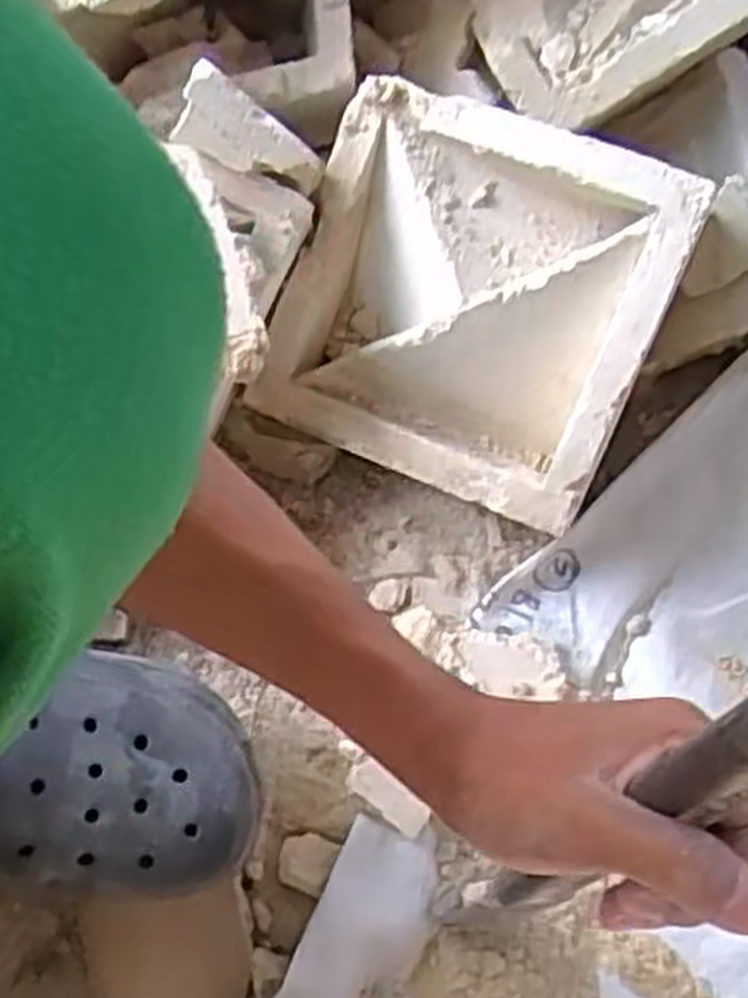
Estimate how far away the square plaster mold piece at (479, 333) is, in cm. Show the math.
Edge pixels: (545, 123), (404, 478)
Actual size ≈ 21.8 cm
Size in pixels = √((545 − 404)² + (478 − 123)²) = 382 px
Focal length ≈ 1050 px
Depth = focal length × actual size ÷ size in pixels = 1050 × 21.8 ÷ 382 = 59.9 cm
